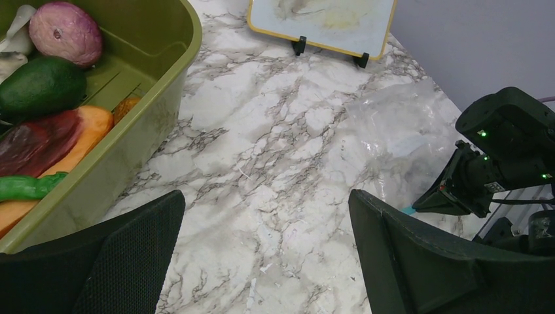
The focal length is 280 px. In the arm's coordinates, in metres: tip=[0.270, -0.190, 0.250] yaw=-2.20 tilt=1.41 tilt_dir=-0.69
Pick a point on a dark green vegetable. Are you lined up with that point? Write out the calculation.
Dark green vegetable: at (21, 188)
Going straight down, the gripper lands at: (210, 268)
Gap right in the picture ≈ -0.181 m
Gap up in the picture ≈ 0.048 m
Picture right, in the arm's axes = (cos(yaw), sin(yaw)) = (cos(-2.20), sin(-2.20)) = (-0.589, -0.808)
Picture up, in the arm's axes = (-sin(yaw), cos(yaw)) = (0.808, -0.589)
Move = gap right × picture right + gap up × picture up = -0.181 × (-0.589, -0.808) + 0.048 × (0.808, -0.589) = (0.145, 0.118) m
New position = tip + move = (0.270, -0.190) + (0.145, 0.118) = (0.415, -0.072) m
Distance to move = √(0.145² + 0.118²) = 0.187 m
Lined up (within 0.02 m)? 0.187 ≥ 0.02, so no
